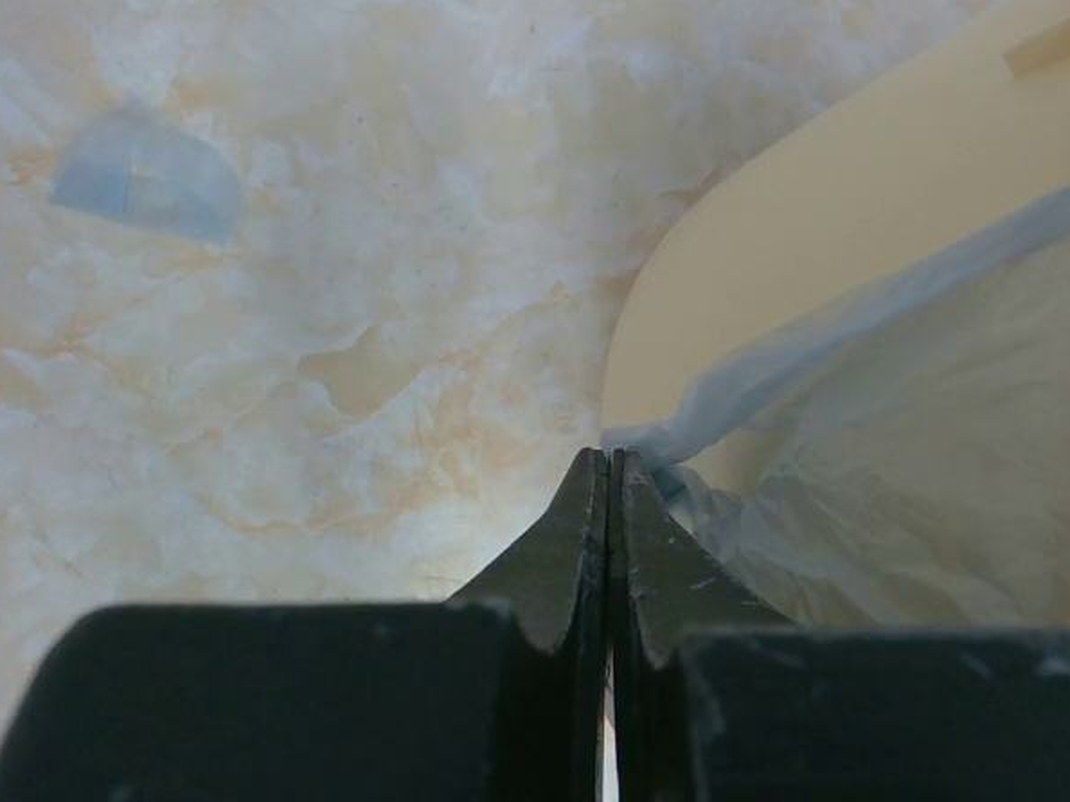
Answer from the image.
So how far away from us is the small pale blue scrap in this picture?
A) 47 centimeters
B) 26 centimeters
=> B)
Width across the small pale blue scrap, please.
A) 2 centimeters
B) 4 centimeters
=> B)
